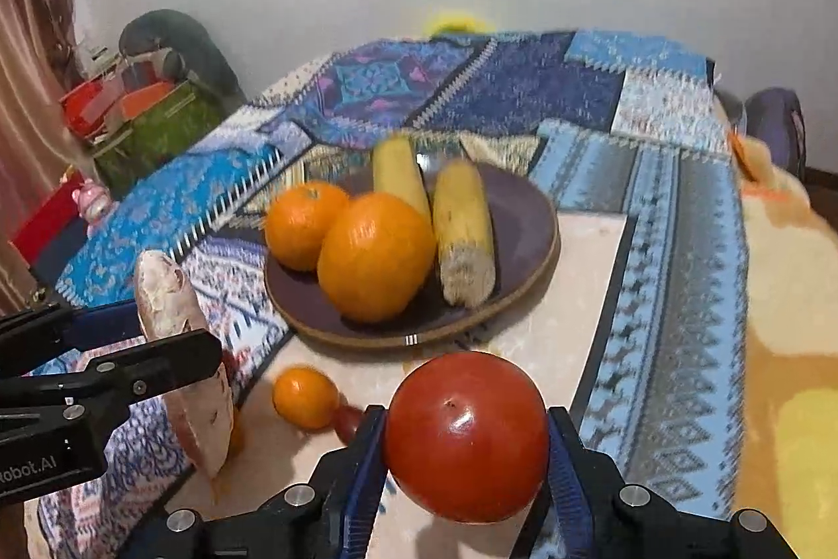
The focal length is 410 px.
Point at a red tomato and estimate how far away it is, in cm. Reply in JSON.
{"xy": [467, 436], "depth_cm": 9.5}
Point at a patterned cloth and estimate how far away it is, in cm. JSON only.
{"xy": [673, 277], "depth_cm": 21.9}
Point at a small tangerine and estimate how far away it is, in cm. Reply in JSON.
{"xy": [306, 397], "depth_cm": 17.8}
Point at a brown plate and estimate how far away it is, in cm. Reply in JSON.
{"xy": [528, 218], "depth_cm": 25.7}
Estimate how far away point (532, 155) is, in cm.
33.7
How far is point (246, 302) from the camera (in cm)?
25.4
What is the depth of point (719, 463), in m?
0.152
